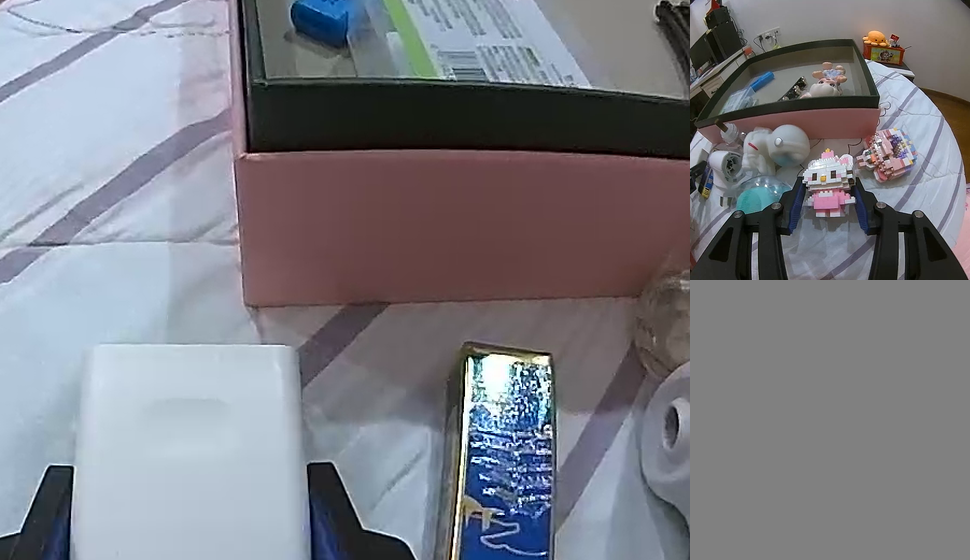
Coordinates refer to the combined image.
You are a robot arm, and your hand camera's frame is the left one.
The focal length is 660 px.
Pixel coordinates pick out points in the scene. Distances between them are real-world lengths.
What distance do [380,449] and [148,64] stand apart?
13.7 centimetres

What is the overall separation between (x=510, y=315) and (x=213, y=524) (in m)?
0.085

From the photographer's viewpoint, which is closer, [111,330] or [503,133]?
[503,133]

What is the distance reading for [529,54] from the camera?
0.153 m

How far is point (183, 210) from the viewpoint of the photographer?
157 millimetres

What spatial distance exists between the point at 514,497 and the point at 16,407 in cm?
9.9

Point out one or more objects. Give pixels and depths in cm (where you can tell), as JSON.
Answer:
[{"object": "clear plastic box", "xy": [469, 24]}, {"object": "white plug charger", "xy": [190, 485], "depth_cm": 9.7}]

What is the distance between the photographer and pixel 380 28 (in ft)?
0.509

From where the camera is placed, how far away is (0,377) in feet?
0.410

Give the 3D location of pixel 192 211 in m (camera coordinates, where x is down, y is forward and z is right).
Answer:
(-0.017, 0.157, -0.037)

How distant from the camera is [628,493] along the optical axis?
127 millimetres

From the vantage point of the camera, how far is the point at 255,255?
0.131 metres

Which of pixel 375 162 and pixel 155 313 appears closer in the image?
pixel 375 162

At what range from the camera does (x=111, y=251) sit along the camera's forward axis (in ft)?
0.484

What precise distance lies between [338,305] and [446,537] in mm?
57

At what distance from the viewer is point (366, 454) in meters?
0.126

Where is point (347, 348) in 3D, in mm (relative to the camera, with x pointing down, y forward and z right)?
(14, 141, 1)

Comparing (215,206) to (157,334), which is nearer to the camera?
(157,334)
